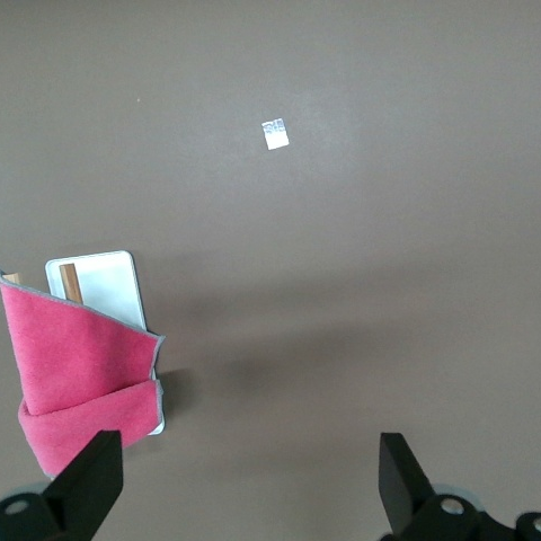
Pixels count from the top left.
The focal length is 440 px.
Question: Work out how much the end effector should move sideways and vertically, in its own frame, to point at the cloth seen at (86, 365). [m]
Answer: The in-plane displacement from the gripper axis to the cloth seen at (86, 365) amounts to 0.184 metres left and 0.051 metres down.

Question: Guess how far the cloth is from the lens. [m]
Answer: The distance from the camera to the cloth is 0.433 metres.

